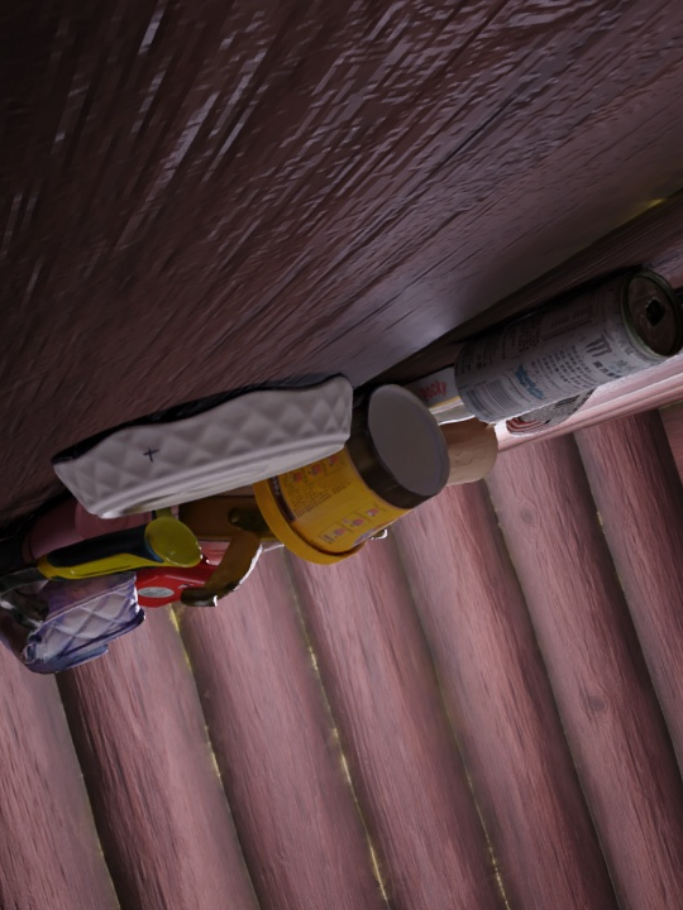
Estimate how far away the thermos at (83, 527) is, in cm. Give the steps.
Opposite edges: (25, 560), (150, 513)
Physical size across the view ~ 11.6 cm
Size in pixels = sqrt((150 - 25)**2 + (560 - 513)**2) = 134 px
Focal length ~ 1160 px
Distance from the camera = focal length * physical size / size in pixels = 1160 * 11.6 / 134 = 100.4 cm
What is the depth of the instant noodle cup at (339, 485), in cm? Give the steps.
Opposite edges: (279, 542), (433, 416)
Physical size across the view ~ 15.3 cm
Size in pixels = sqrt((433 - 279)**2 + (542 - 416)**2) = 199 px
Distance from the camera = focal length * physical size / size in pixels = 1160 * 15.3 / 199 = 89.2 cm
